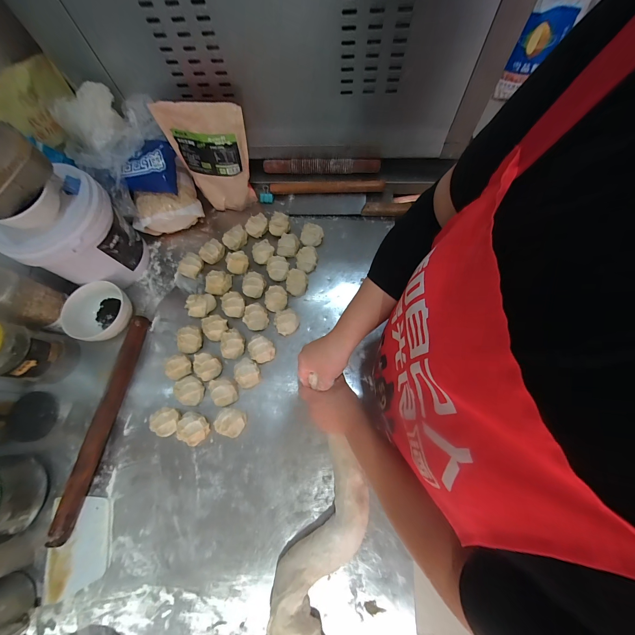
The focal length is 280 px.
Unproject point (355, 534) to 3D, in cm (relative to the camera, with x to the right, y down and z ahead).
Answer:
(6.1, 34.2, 43.9)

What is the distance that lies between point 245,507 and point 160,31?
883 millimetres

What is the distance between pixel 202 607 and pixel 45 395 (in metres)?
0.517

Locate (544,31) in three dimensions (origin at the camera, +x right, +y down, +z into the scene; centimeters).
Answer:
(142.6, -179.7, 174.7)

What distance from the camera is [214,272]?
65.2 centimetres

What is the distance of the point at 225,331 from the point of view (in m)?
0.596

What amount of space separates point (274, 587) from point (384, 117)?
0.942 metres

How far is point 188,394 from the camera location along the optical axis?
54.8 cm

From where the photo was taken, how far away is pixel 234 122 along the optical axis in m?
0.573

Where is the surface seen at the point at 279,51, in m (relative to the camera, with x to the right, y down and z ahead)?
(-0.073, -0.513, 0.537)

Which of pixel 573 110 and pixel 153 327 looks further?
pixel 153 327

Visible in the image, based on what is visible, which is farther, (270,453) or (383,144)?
(383,144)

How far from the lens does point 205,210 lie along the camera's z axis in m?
0.750

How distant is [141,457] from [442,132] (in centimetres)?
98.1

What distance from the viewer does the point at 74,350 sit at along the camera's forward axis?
61.5 centimetres

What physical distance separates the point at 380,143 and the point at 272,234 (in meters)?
0.357

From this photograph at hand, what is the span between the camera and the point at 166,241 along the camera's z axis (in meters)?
0.735

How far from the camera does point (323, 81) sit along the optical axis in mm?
574

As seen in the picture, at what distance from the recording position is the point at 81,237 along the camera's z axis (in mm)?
517

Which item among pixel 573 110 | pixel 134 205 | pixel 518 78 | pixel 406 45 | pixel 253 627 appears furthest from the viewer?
pixel 518 78

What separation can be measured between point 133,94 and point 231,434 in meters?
0.762

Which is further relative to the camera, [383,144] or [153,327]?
[383,144]

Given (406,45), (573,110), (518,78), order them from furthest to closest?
1. (518,78)
2. (406,45)
3. (573,110)
